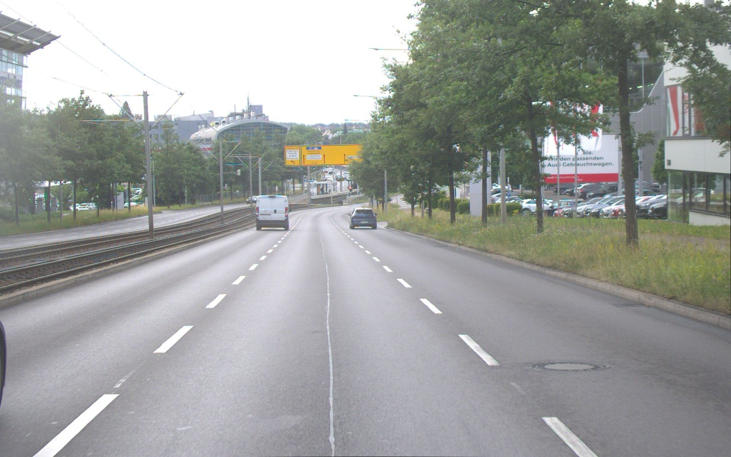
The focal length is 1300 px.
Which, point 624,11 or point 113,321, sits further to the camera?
point 624,11

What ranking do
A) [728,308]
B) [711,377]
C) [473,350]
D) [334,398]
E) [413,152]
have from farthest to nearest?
[413,152] → [728,308] → [473,350] → [711,377] → [334,398]

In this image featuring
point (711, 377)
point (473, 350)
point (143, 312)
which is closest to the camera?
point (711, 377)

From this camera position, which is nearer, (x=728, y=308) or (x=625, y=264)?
(x=728, y=308)

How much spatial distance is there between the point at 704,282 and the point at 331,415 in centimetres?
1031

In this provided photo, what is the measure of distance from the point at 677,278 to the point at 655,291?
0.61m

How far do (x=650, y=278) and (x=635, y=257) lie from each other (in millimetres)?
3606

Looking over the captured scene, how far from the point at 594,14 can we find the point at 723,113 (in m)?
10.2

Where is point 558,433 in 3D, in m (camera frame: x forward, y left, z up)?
(8.76, -1.31, -1.40)

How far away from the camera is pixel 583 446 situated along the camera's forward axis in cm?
834

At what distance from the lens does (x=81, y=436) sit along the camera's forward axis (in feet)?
28.1

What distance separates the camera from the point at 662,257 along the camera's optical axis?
2517cm

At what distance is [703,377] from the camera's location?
453 inches

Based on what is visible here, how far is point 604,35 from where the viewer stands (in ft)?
83.8

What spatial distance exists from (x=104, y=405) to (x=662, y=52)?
2004 centimetres

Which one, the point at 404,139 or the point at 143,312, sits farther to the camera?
the point at 404,139

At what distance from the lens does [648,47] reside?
1017 inches

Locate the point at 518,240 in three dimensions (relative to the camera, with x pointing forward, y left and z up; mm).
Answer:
(38482, -4596, -495)

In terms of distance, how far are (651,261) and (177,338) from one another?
12.9m

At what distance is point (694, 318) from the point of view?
691 inches

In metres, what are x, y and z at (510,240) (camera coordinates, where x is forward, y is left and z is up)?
(40.30, -4.56, -0.51)

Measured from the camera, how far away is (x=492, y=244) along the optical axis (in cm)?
4198

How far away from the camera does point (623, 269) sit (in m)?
24.5
